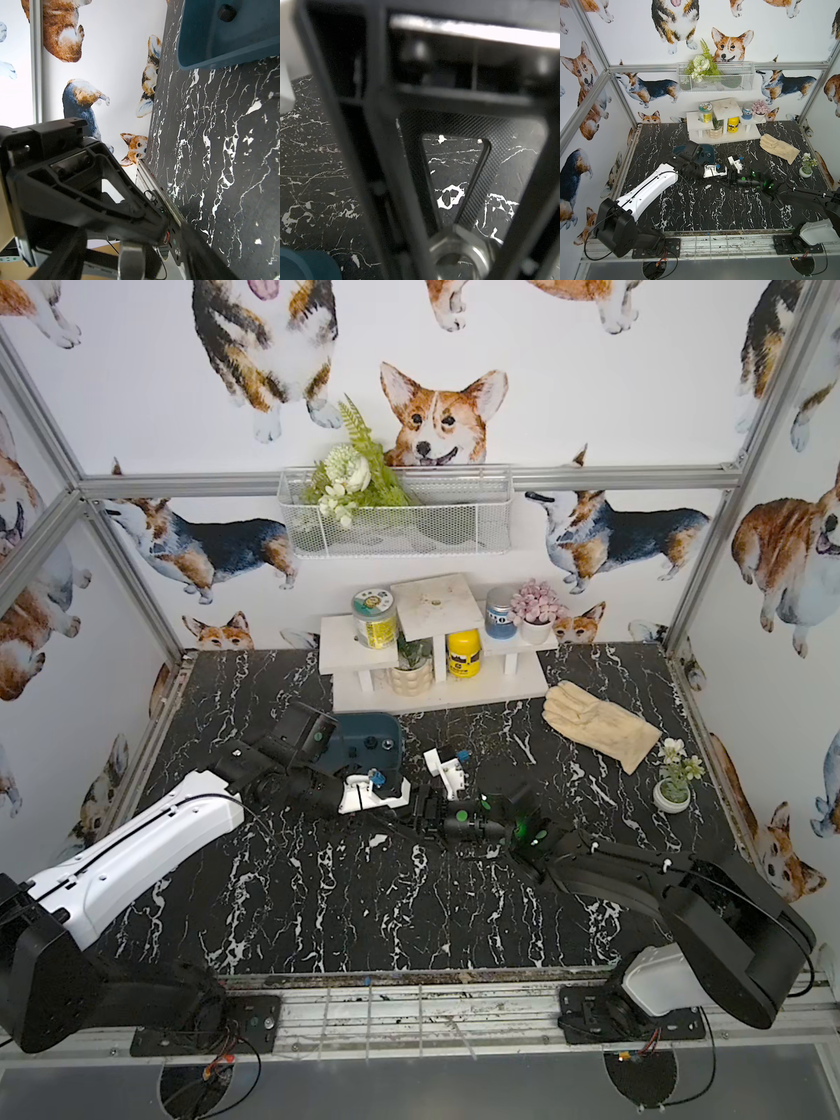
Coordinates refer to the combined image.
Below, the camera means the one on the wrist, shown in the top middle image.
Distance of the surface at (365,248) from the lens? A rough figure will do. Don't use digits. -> Twenty-eight centimetres
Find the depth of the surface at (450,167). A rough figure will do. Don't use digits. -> Twenty-eight centimetres
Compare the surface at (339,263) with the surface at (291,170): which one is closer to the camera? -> The surface at (339,263)
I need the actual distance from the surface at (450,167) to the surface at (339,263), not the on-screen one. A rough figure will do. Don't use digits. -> Sixteen centimetres
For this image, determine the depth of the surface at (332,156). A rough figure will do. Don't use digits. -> Thirty-two centimetres
